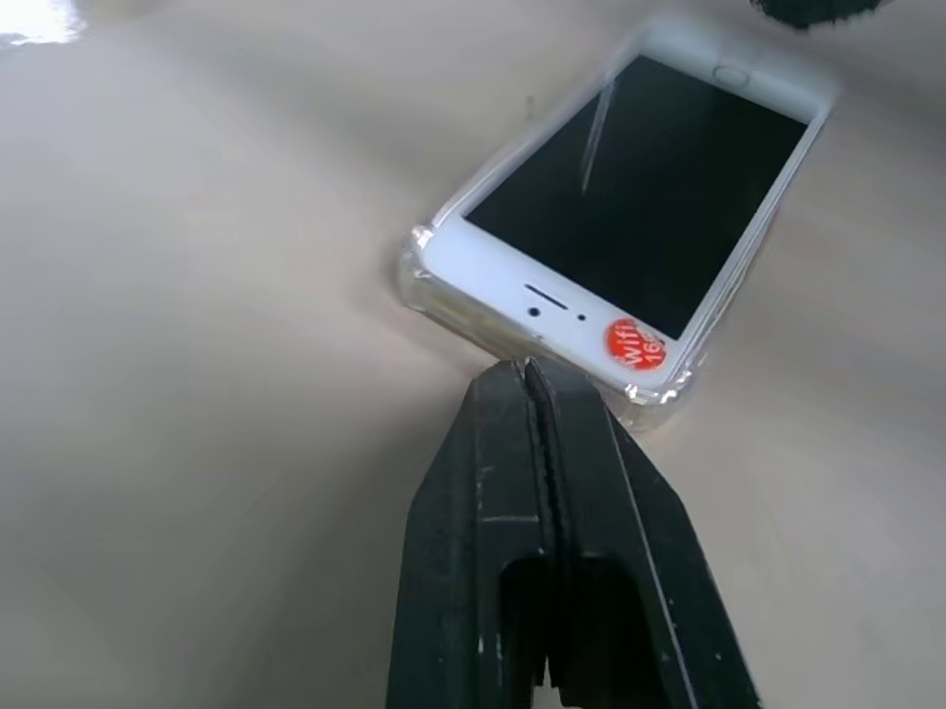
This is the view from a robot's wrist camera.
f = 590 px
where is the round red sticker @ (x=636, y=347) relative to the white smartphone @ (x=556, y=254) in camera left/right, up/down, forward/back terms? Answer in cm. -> Right 1.3 cm / down 1.9 cm / back 1.1 cm
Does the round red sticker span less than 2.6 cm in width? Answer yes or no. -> Yes
